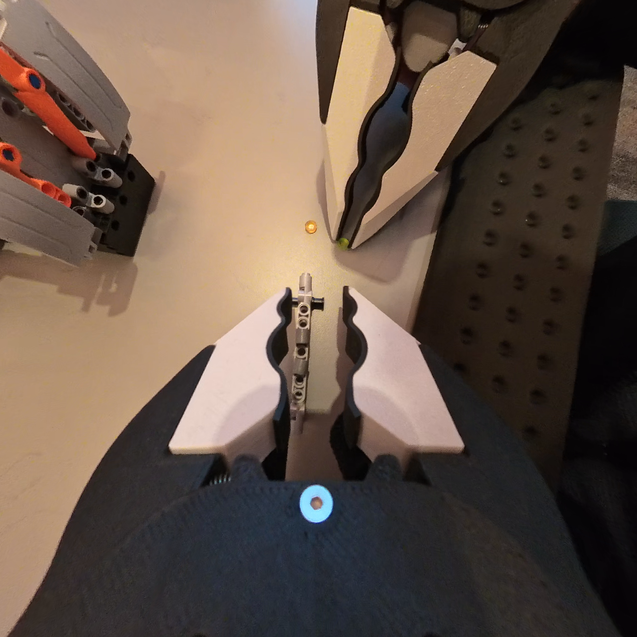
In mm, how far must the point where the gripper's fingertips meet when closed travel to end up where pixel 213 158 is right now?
127

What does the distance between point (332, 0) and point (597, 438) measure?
25.0 cm

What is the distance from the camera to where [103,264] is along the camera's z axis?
17.4cm

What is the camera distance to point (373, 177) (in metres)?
0.19

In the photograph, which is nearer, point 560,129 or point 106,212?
point 106,212

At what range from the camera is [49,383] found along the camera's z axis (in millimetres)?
162

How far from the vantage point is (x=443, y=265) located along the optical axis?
0.17 metres

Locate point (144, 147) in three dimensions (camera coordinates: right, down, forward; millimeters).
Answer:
(-121, -119, 186)

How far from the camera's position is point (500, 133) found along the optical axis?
0.587 feet

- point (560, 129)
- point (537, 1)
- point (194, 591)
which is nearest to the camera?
point (194, 591)

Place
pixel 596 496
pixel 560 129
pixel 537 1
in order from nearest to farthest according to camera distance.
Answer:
pixel 537 1, pixel 596 496, pixel 560 129

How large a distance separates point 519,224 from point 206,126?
223mm

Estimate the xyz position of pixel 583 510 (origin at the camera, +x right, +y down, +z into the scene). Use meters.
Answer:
(0.146, 0.106, 0.148)

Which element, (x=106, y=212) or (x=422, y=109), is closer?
(x=422, y=109)

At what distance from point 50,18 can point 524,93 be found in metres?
0.26

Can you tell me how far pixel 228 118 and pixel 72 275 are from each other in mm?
150

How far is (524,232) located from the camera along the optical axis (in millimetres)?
169

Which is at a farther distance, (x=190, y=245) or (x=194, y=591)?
(x=190, y=245)

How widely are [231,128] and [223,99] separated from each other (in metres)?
0.02

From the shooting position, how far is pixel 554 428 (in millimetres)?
153

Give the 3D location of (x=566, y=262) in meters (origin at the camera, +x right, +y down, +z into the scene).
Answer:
(0.156, -0.035, 0.167)

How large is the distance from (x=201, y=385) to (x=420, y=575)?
6.5 centimetres

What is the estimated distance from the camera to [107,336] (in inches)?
6.60

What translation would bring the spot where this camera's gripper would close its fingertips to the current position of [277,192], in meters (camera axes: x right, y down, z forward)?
(-0.029, -0.072, 0.035)

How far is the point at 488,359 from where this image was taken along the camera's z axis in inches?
6.17

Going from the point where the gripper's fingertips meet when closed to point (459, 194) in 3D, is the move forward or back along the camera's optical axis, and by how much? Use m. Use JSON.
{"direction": "forward", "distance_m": 0.027}

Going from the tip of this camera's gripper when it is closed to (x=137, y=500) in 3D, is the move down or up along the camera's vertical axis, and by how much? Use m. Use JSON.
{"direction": "down", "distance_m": 0.052}
